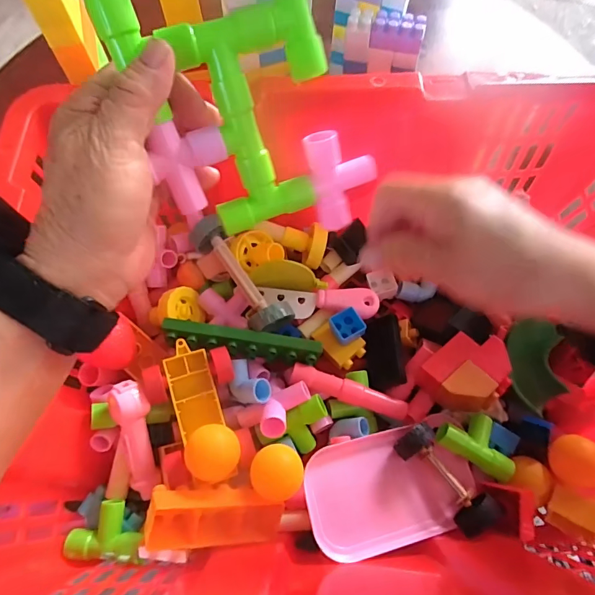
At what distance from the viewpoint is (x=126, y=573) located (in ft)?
0.878

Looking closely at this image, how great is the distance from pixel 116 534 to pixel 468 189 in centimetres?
31.7

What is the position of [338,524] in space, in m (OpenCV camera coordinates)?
(0.028, 0.158, 0.294)

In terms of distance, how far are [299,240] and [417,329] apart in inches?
5.31

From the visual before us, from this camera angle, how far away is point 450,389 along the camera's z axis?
0.315m

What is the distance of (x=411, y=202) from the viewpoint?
0.741 feet

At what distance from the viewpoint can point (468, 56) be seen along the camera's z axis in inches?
21.54

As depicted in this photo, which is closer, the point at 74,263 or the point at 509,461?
the point at 74,263

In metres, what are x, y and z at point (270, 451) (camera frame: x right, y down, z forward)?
(-0.019, 0.108, 0.295)

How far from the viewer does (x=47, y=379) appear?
19.2 centimetres

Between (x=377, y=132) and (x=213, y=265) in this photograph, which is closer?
(x=377, y=132)

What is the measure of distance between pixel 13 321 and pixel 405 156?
1.003 feet

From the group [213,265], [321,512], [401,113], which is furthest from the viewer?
[213,265]

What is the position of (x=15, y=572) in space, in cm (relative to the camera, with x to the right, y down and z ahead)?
(-18.0, 17.6, 26.9)

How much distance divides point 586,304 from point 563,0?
1694mm

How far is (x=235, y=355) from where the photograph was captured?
0.354m

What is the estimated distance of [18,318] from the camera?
176 mm

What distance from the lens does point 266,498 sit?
0.286m

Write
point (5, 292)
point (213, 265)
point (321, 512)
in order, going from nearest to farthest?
point (5, 292) < point (321, 512) < point (213, 265)

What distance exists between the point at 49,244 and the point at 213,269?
20.4 centimetres

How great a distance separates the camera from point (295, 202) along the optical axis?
0.252 metres

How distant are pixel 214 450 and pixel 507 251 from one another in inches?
8.50
